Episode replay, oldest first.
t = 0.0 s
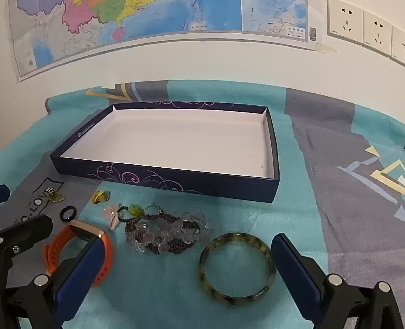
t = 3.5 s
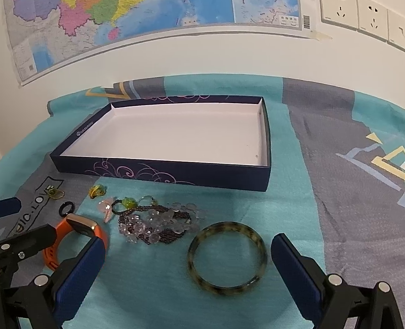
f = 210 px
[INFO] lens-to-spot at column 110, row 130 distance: 33 centimetres
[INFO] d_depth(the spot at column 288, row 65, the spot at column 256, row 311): 25 centimetres
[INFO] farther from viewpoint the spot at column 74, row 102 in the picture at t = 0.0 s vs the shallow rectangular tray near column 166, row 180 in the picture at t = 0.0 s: the spot at column 74, row 102 in the picture at t = 0.0 s
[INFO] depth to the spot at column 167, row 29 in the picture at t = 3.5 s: 36 centimetres
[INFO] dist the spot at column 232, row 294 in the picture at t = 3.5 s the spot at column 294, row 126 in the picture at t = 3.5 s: 26 centimetres
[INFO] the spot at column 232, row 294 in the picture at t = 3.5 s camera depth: 12 centimetres
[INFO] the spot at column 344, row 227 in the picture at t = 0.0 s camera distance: 16 centimetres
